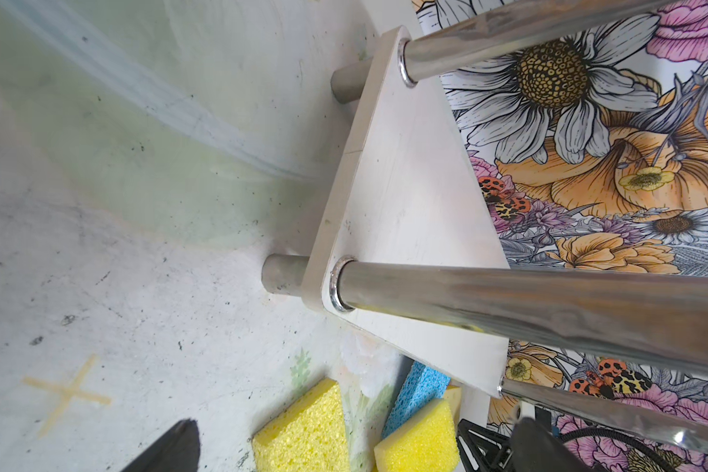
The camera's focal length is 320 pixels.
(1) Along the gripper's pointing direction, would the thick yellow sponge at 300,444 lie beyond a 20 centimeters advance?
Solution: No.
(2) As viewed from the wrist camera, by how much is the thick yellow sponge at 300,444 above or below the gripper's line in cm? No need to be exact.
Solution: 13 centimeters down.
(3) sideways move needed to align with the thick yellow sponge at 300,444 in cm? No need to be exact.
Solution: 4 centimeters to the left.
